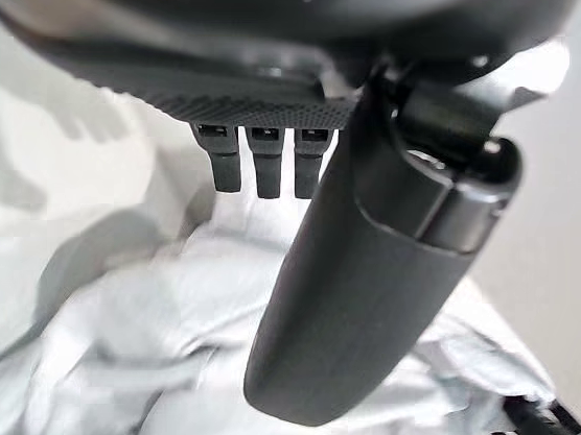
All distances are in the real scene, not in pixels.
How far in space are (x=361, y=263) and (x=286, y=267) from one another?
2.3 centimetres

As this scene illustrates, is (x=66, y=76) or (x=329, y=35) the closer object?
(x=329, y=35)

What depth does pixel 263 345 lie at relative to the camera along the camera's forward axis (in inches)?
3.56

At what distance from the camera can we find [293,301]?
3.00 inches

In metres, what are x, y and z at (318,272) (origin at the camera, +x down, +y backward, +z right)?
(0.012, -0.069, 0.006)

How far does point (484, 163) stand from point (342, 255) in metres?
0.03

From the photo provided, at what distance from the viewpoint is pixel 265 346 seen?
0.292ft

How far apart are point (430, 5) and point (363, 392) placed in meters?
0.09

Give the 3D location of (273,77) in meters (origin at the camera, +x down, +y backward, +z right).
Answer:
(-0.024, -0.056, -0.003)

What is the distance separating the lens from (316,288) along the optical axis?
7.0cm

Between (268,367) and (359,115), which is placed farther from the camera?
(268,367)

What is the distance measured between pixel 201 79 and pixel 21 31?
2.9cm

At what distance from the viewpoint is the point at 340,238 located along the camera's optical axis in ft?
0.21

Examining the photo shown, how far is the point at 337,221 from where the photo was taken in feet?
0.20

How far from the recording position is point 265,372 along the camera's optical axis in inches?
3.58

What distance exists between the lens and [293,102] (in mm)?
66

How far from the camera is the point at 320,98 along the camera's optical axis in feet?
0.21

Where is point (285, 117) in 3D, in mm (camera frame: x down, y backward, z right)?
(-24, -77, -1)

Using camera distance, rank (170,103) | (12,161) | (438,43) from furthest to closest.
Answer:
(12,161), (170,103), (438,43)

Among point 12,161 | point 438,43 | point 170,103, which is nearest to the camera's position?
point 438,43

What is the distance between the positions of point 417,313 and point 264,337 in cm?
4.4

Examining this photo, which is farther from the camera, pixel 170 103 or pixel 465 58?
pixel 170 103
